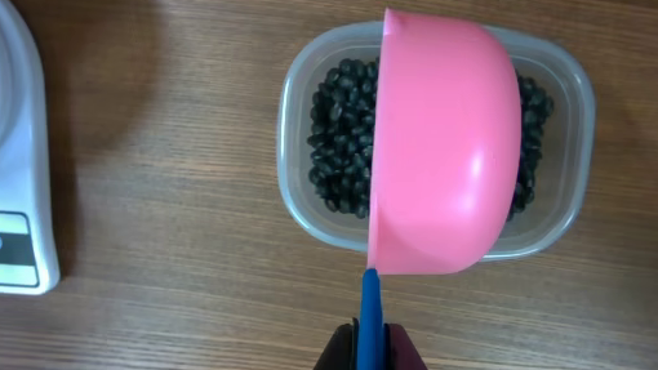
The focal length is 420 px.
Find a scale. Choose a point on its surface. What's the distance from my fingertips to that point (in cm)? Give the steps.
Where the fingertips would meet: at (370, 344), depth ≈ 9.5 cm
Scale: at (9, 254), depth ≈ 28.2 cm
Ahead = object depth - fingertip depth = 28.2 - 9.5 = 18.7 cm
Right of the fingertips ≈ -24.6 cm
Down from the fingertips ≈ 0.8 cm
Distance = √(ahead² + right² + down²) = √(18.7² + (-24.6)² + 0.8²) = 30.9 cm
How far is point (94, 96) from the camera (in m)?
0.28
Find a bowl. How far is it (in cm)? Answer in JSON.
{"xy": [543, 61], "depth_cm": 21.1}
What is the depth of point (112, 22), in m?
0.28
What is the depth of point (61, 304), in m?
0.31
